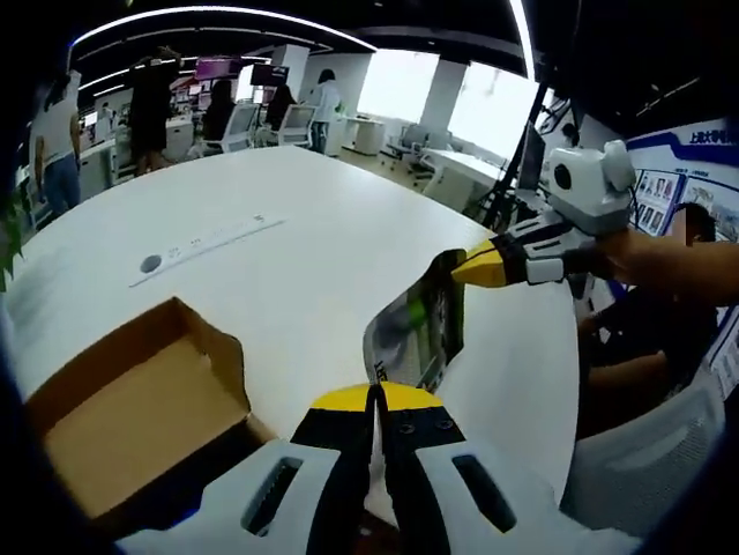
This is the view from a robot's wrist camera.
### How distant is the surface at 416,438 from the surface at 549,422? Round it.
Approximately 27 centimetres.

### Please tell me the depth of the surface at 400,371 as seen from the camera. Round it.
Roughly 15 centimetres from the viewpoint.

### What's the range from the camera to the surface at 549,422? Round it.
Around 20 centimetres.

### Estimate how far the surface at 262,143 lies from the surface at 424,128 in the physical scene. Round it.
Just about 273 centimetres.

### Tell me the distance from the viewpoint to the surface at 472,313. Round it.
33 centimetres.

### More than 18 centimetres between the camera and the surface at 371,305?
Yes

### The surface at 472,313 to the surface at 371,305, how far? Round it.
I'd say 15 centimetres.

### Compare the depth of the surface at 416,438 and the surface at 262,143. Which is farther?
The surface at 262,143, by depth.

